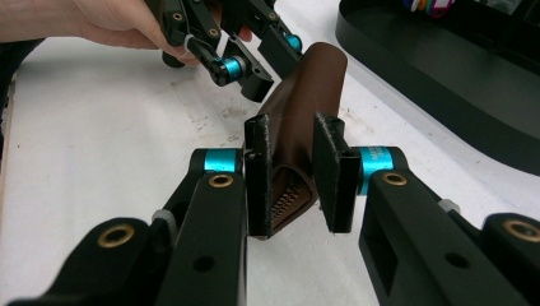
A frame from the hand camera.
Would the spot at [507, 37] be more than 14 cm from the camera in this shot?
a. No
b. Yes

b. Yes

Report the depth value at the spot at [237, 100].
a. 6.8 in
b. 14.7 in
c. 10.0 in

c. 10.0 in

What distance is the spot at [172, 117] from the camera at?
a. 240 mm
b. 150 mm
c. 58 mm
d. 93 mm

a. 240 mm

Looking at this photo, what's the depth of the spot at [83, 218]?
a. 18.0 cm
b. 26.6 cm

a. 18.0 cm

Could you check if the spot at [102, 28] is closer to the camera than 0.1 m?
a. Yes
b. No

b. No

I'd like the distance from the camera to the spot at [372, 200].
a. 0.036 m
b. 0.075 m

b. 0.075 m

